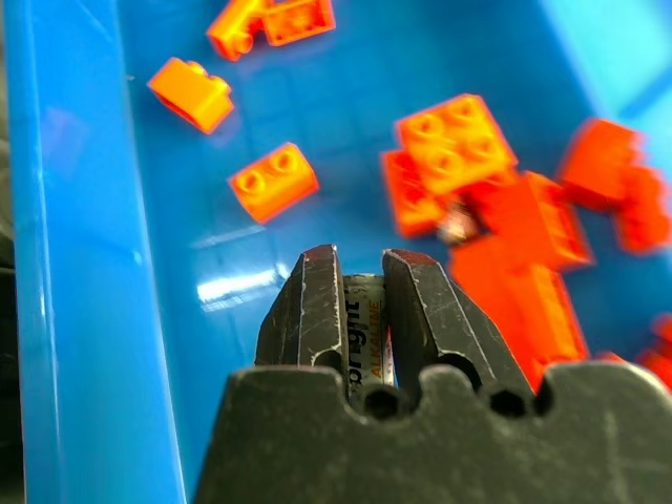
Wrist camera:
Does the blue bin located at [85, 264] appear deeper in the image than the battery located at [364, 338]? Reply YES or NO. YES.
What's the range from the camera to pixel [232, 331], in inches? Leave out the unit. 6.4
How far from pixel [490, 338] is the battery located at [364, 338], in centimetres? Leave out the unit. 3.7
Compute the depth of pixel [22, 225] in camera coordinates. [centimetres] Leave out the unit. 11.9
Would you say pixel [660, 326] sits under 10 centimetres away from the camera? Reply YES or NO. NO.
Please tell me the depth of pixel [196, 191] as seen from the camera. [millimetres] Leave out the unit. 182
